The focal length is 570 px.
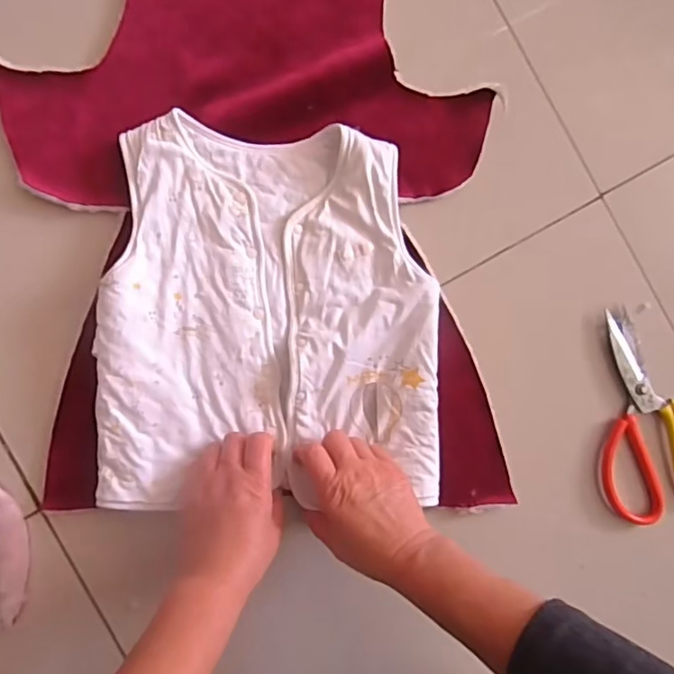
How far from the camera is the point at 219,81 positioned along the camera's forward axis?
50.1 centimetres

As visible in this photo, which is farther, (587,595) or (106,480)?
(587,595)

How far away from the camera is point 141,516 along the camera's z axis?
0.51 meters

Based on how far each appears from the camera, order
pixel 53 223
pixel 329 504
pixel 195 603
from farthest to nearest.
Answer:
pixel 53 223 → pixel 329 504 → pixel 195 603

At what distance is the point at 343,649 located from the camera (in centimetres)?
52.2

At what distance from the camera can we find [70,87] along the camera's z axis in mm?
496

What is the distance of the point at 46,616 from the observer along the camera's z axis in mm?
489

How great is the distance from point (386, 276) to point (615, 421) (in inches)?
10.14

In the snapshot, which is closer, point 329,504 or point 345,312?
point 329,504

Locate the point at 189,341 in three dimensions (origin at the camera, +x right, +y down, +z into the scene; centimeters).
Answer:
(-12.6, 0.4, 48.5)

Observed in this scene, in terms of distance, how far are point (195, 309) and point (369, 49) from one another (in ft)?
0.89

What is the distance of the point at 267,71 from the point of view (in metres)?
0.51

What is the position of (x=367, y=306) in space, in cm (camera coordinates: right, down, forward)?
(2.7, -2.7, 49.9)

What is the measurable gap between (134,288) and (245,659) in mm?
351

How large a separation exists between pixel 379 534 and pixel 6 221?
0.41m

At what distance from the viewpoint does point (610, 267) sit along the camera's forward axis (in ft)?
1.77

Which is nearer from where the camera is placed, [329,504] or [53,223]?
[329,504]

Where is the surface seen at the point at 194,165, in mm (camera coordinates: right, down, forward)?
(-123, -147, 487)

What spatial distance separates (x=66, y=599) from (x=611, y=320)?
556 mm

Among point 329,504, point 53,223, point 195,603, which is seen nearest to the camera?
point 195,603

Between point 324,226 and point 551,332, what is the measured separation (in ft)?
0.80

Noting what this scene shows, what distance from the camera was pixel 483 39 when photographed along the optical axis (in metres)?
0.54

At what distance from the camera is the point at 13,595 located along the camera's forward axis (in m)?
0.48
